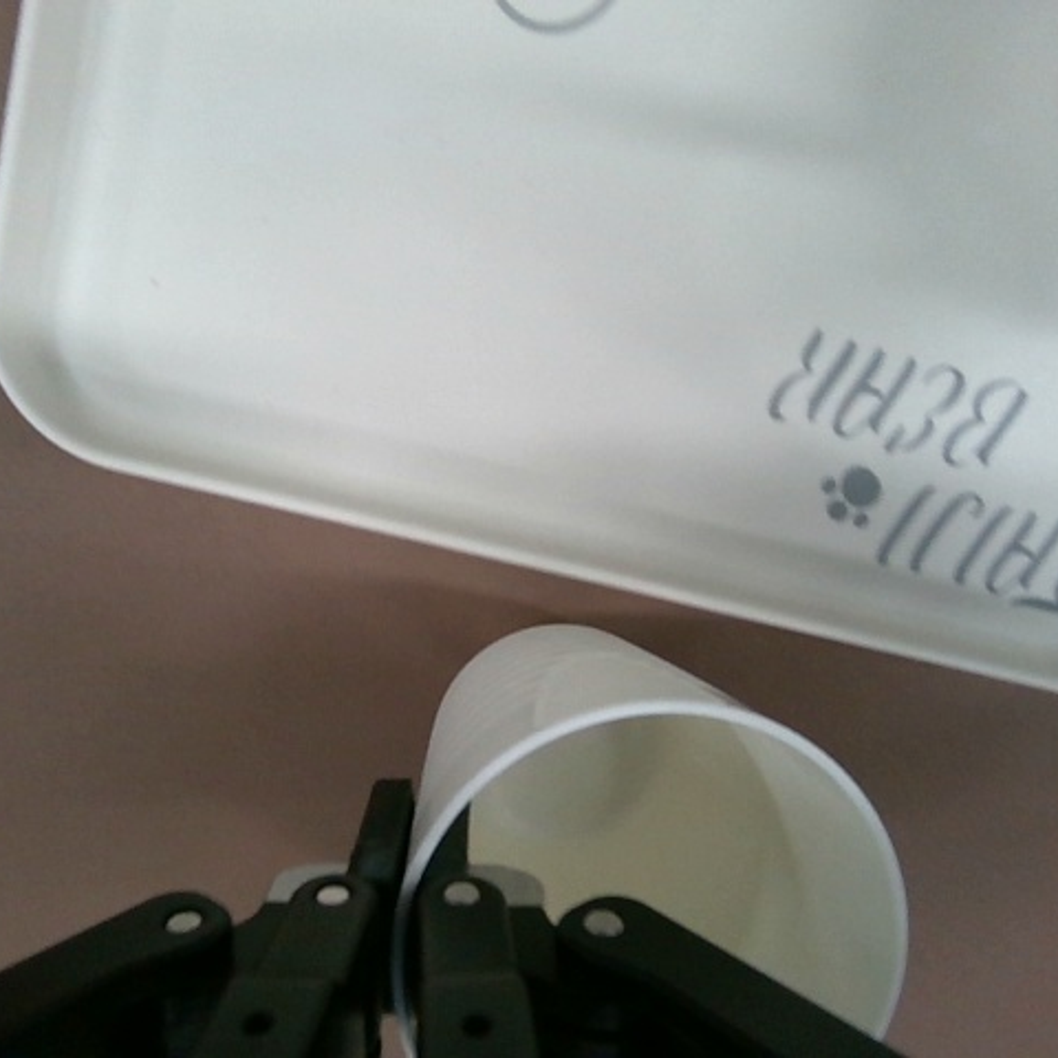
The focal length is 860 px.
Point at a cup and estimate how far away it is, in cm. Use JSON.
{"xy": [609, 776], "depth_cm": 20.4}
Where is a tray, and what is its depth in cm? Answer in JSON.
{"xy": [732, 307], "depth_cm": 20.5}
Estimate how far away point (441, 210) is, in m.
0.195
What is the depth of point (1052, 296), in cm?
21.1
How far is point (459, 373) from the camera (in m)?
0.203
